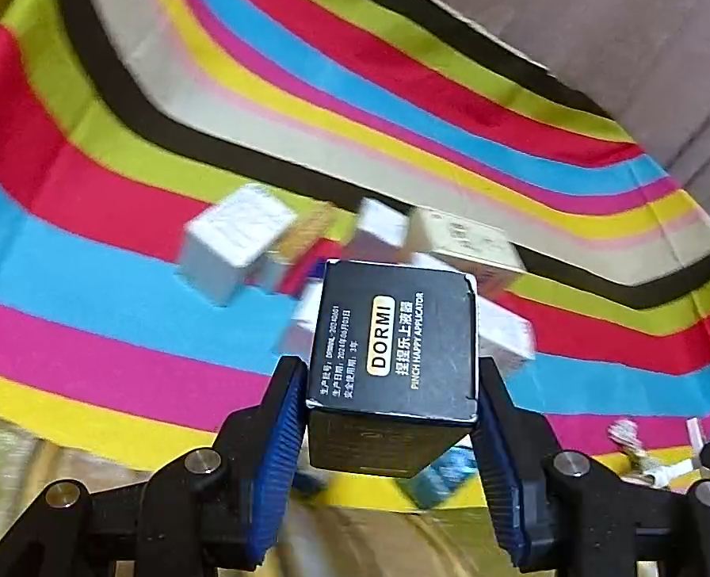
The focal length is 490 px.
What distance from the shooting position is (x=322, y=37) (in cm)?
55.5

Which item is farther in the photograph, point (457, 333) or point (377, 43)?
point (377, 43)

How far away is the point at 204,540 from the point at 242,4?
1.843 ft

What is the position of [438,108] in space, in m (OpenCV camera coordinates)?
(0.116, -0.251, 0.643)

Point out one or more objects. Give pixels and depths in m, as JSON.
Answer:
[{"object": "black DORMI box", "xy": [397, 351], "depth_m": 0.108}, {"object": "striped cloth", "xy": [92, 200], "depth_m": 0.277}]

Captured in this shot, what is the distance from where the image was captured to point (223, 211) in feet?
0.91

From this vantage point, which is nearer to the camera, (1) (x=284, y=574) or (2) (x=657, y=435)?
(1) (x=284, y=574)

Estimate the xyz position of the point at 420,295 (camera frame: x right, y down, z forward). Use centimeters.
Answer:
(1.6, 0.2, 11.6)

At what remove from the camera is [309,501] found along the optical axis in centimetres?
23.0

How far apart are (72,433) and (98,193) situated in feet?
0.52

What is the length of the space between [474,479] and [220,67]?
16.60 inches

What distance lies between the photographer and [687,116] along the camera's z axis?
67.6 cm

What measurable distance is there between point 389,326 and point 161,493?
0.06m

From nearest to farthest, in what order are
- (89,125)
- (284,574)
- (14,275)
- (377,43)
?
1. (284,574)
2. (14,275)
3. (89,125)
4. (377,43)

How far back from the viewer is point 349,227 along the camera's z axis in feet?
1.29

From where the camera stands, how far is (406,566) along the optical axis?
0.588 feet

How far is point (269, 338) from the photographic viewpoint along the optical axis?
28.9 centimetres

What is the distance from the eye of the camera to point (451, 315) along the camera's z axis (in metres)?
0.11
